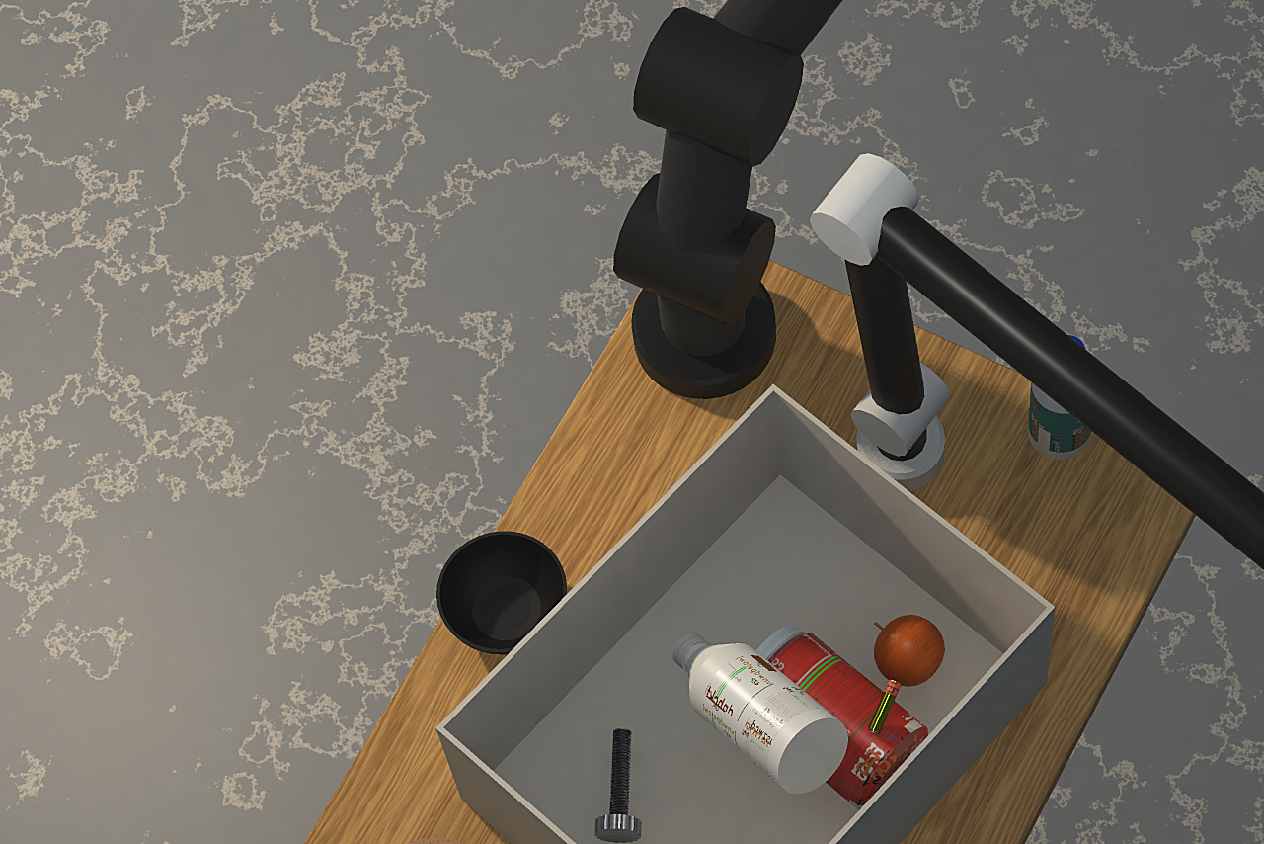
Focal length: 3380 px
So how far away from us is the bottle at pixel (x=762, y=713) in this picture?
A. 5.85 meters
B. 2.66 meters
B

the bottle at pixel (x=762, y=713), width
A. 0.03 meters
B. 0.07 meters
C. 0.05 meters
B

